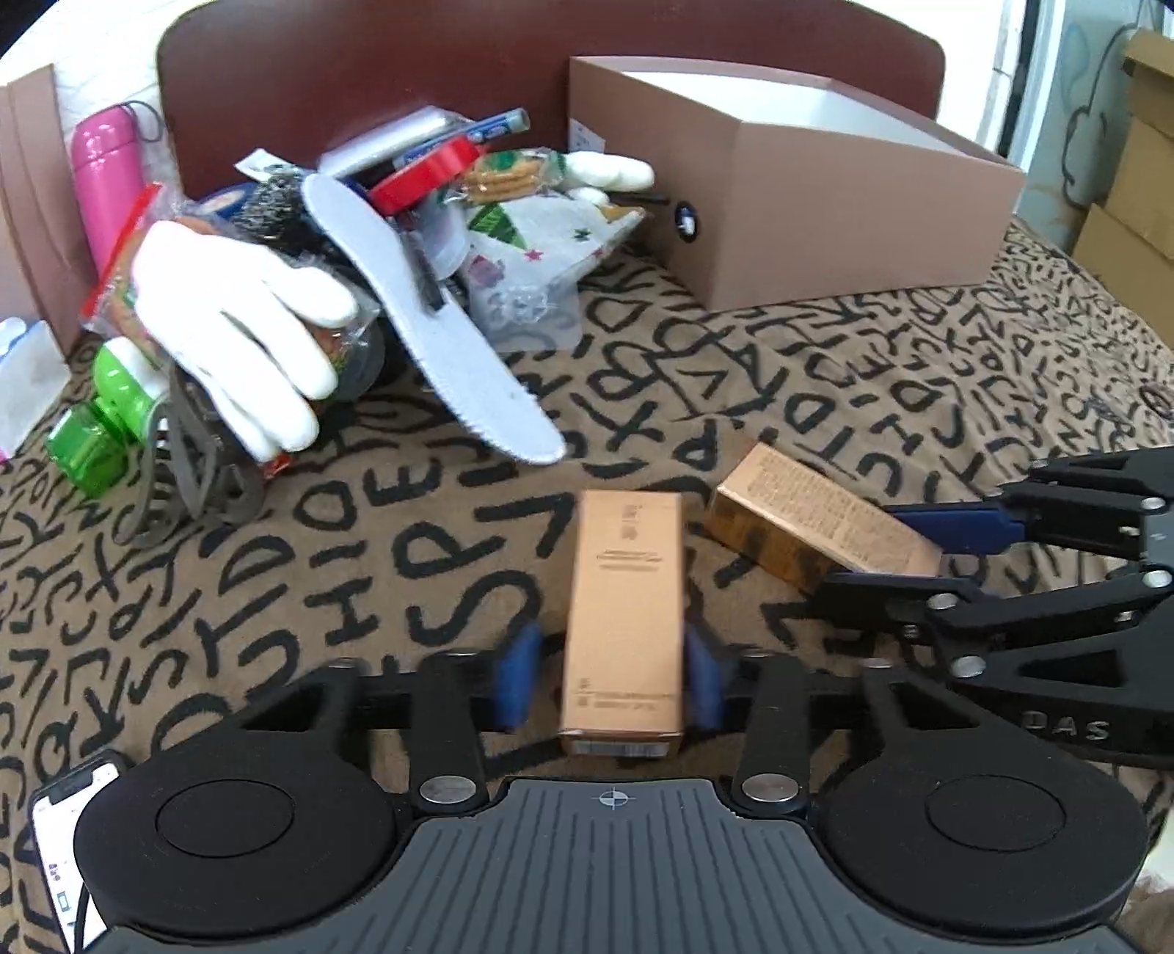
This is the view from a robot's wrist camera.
Someone wants to drag the brown box at column 625, row 630 to the white glove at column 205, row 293. Do they drag it right or left in the picture? left
From what you can see, is the brown box at column 625, row 630 narrow enough to fit between fingers opened to 10 mm? Write 1 for yes and 0 for no. 0
To land on the white glove, should the brown box at column 625, row 630 move up or down on screen? up
